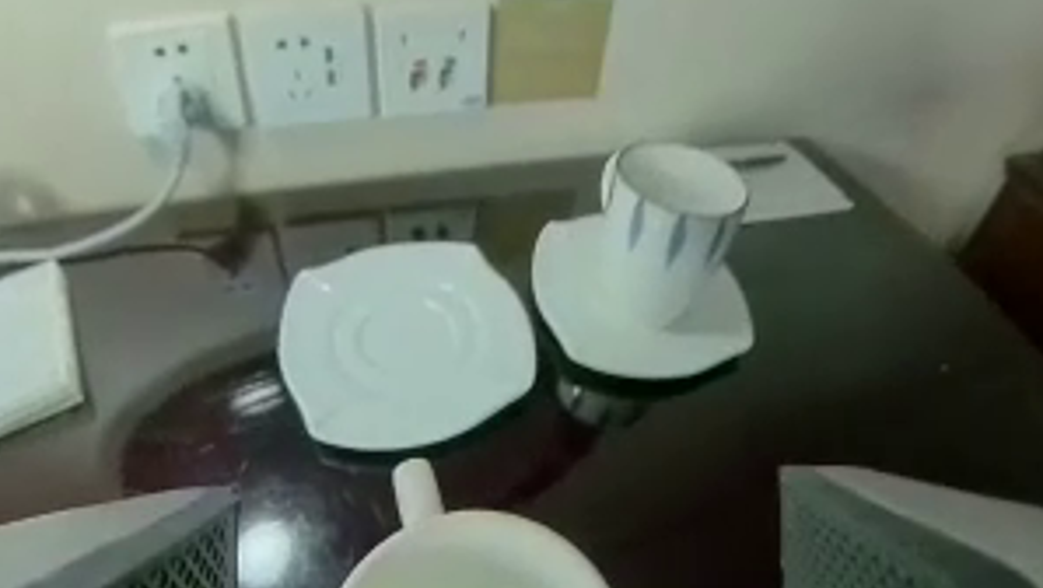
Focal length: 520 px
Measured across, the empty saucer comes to 5.7 inches.
